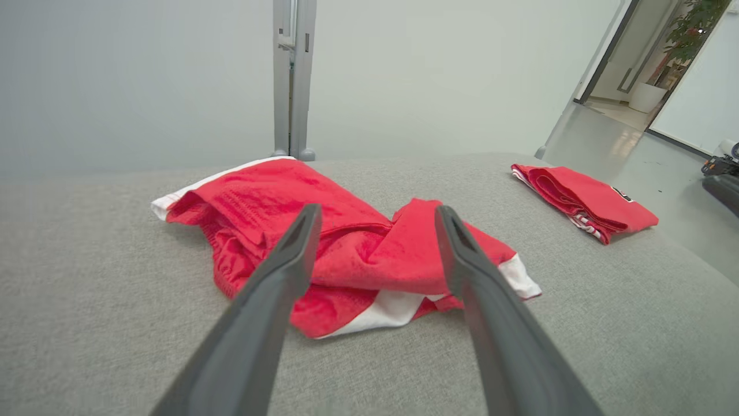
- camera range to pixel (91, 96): 48 cm
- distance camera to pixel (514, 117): 96 cm
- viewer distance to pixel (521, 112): 96 cm
